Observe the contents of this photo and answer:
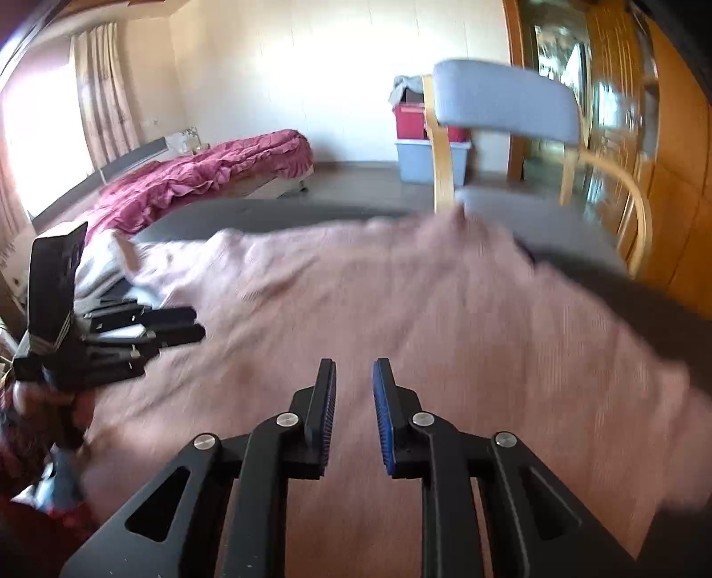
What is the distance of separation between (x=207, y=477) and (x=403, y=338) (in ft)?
0.600

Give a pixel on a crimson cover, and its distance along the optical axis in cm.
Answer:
(200,174), 106.7 cm

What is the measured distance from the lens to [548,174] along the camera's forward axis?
2075mm

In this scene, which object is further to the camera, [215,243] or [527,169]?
[527,169]

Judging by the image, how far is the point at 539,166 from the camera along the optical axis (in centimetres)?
215.9

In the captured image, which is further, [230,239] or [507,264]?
[230,239]

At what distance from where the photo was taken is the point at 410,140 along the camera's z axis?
172.7 cm

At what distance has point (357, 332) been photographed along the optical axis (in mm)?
225

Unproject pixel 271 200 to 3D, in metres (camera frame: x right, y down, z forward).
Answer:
(-0.154, -0.186, 0.490)

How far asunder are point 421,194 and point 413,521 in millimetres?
1893

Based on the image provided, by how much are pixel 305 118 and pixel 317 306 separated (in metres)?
2.623

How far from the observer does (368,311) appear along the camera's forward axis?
0.241m

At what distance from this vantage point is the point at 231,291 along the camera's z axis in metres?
0.279

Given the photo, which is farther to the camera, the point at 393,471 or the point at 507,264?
the point at 507,264

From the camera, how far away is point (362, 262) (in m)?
0.289

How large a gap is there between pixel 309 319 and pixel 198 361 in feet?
0.366

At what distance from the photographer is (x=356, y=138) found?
2.220m

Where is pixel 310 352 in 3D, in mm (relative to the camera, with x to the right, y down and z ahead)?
(-33, 45, 216)
